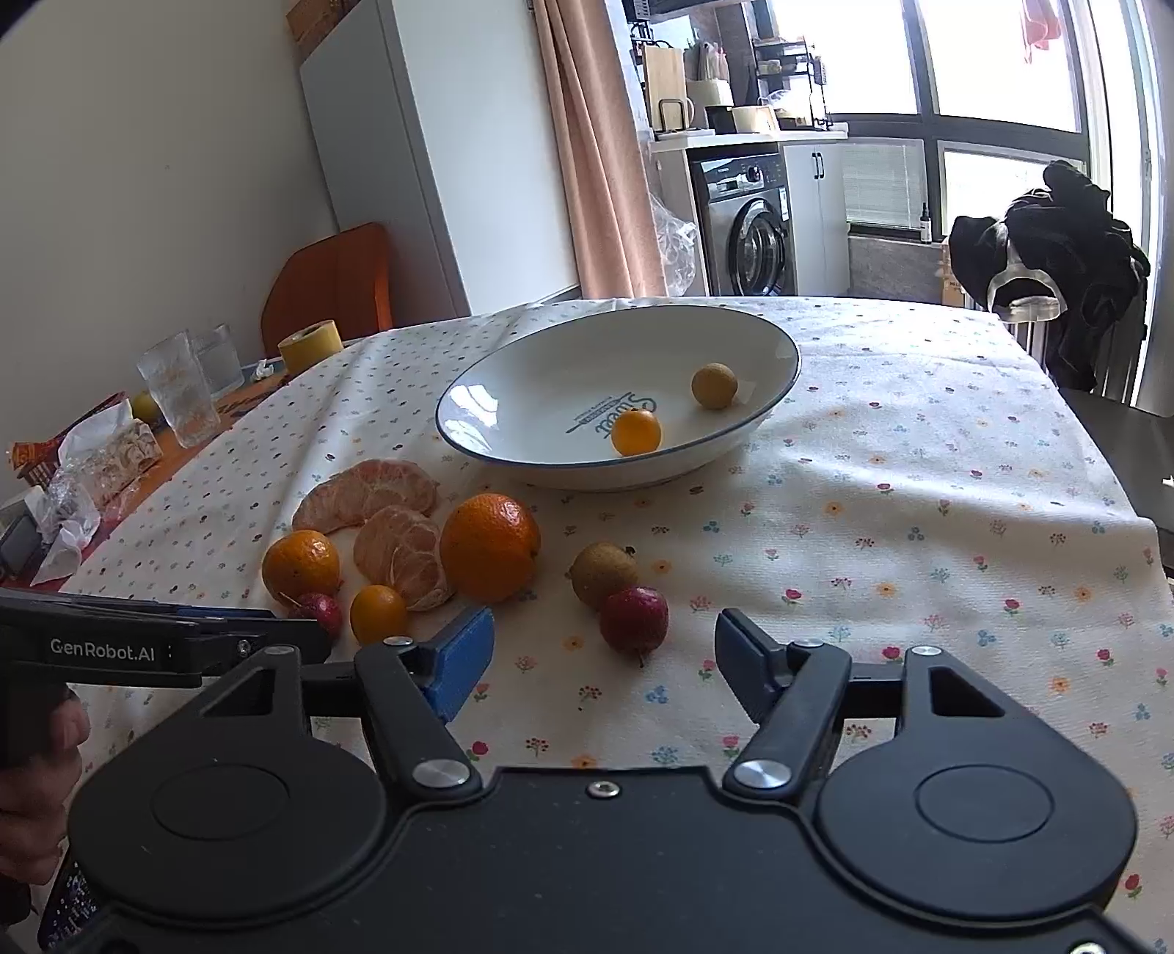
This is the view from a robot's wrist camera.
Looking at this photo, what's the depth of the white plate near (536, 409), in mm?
It's about 349 millimetres away.

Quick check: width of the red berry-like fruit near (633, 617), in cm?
Probably around 2 centimetres.

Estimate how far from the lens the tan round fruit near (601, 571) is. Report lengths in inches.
Maybe 8 inches.

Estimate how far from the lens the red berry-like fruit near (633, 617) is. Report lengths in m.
0.18 metres, roughly.

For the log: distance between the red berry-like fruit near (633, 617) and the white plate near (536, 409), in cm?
Roughly 20 centimetres in a straight line.

